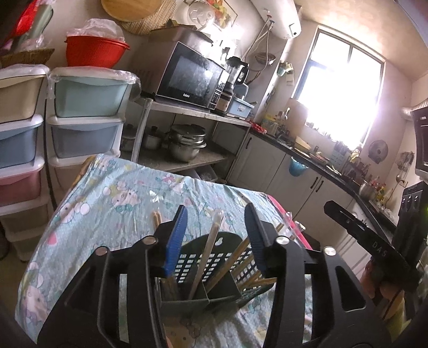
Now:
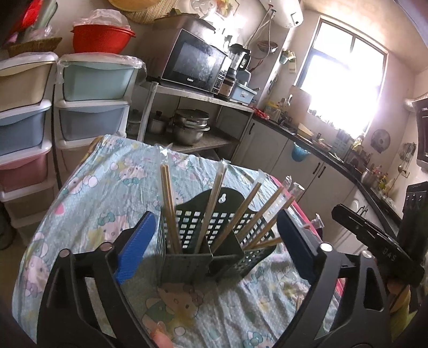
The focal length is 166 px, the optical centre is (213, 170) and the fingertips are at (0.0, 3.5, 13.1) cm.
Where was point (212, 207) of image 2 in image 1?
[209, 251]
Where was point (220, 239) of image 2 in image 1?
[216, 277]
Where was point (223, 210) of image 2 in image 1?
[219, 251]
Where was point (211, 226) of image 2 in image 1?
[207, 264]
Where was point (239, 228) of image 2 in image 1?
[236, 264]
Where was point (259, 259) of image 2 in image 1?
[256, 294]
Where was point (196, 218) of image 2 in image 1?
[192, 259]
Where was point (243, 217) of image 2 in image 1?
[240, 255]
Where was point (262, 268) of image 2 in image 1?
[259, 298]
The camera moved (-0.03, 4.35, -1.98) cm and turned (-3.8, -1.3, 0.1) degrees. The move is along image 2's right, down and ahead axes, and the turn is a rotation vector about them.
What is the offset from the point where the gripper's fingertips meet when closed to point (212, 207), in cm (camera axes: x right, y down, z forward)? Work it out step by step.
In image 1: (209, 251)
Lens distortion: too large to triangulate
Depth: about 20.7 cm
Right of the camera = (x - centre x) * depth / focal length = (212 - 213) * 20.7 / 166 = -0.1 cm
Down from the camera = (y - centre y) * depth / focal length = (207 - 170) * 20.7 / 166 = 4.6 cm
Offset = (right, down, depth) - fingertips = (-0.1, 4.6, 20.7) - (0.0, 3.5, 13.1) = (-0.1, 1.1, 7.6) cm
Would the fingertips close on that exact spot? no
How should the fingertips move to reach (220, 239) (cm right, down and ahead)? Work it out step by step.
In image 1: (216, 277)
Lens distortion: too large to triangulate
Depth: about 25.0 cm
Right of the camera: about 1.1 cm
Down from the camera: about 11.1 cm
Offset = (right, down, depth) - fingertips = (1.1, 11.1, 25.0) - (0.0, 3.5, 13.1) = (1.1, 7.6, 11.9) cm
Would the fingertips close on that exact spot? no
